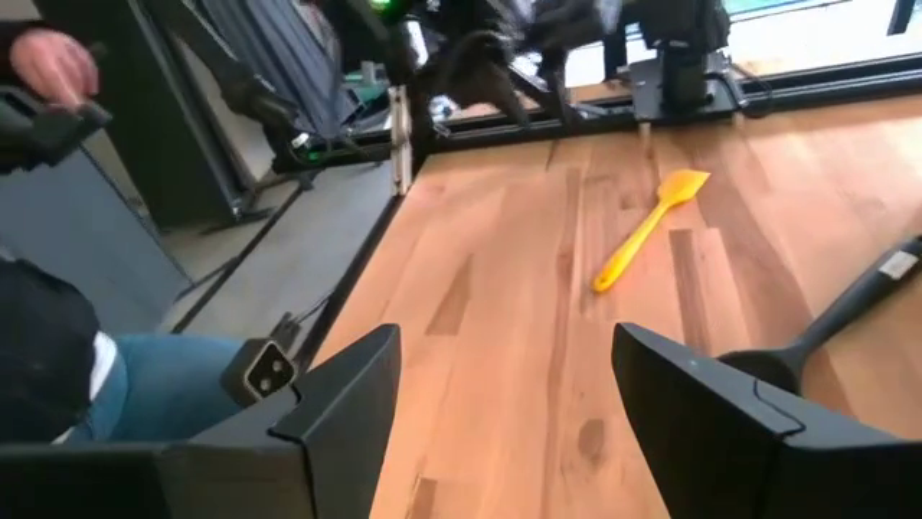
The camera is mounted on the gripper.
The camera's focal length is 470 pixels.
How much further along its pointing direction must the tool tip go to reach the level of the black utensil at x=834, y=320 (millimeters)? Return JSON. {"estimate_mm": 182}
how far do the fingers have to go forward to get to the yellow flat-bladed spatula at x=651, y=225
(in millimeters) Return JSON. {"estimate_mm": 341}
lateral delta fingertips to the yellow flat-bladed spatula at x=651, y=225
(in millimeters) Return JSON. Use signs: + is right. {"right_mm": 166}
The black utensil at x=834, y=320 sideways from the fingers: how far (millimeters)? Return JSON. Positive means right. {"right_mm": 236}
